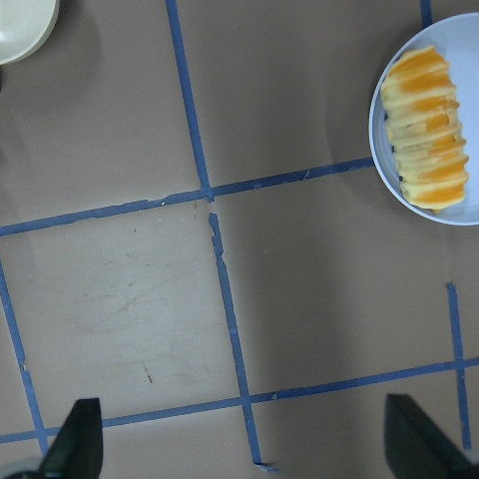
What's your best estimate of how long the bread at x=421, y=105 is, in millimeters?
151 millimeters end to end.

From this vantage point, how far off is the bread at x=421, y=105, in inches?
Depth: 16.5 inches.

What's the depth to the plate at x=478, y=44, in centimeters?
It's roughly 45.0 centimeters from the lens.

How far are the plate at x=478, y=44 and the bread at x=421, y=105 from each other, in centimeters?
My estimate is 10.4 centimeters.

